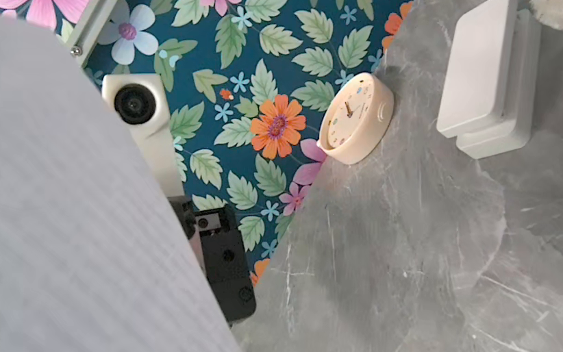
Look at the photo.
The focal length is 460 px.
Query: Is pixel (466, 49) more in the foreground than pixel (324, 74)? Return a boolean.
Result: True
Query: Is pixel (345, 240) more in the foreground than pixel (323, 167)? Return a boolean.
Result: True
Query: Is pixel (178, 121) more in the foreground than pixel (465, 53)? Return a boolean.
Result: False
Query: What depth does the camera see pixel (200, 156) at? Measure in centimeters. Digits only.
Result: 76.1
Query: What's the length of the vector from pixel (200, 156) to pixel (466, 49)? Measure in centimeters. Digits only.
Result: 45.0
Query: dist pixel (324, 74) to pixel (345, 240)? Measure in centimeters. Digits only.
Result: 30.7
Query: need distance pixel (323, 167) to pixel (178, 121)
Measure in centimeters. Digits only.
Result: 23.9
